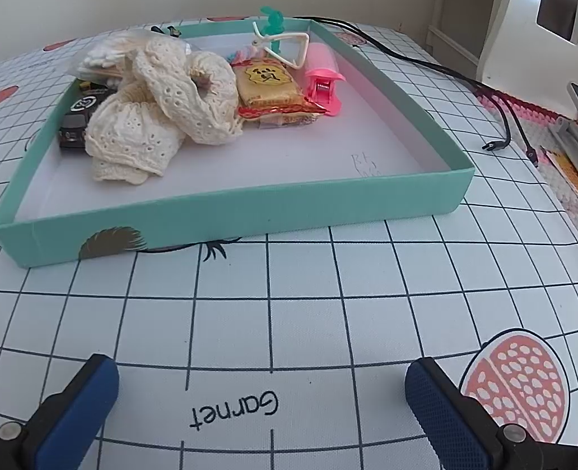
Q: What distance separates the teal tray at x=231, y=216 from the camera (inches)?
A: Roughly 5.5 inches.
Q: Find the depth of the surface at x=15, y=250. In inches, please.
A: Roughly 4.7 inches.
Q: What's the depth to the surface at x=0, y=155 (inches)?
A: Roughly 7.9 inches.
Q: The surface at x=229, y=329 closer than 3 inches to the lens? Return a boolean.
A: False
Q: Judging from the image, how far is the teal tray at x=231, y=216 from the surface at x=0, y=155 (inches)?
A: Roughly 8.8 inches.
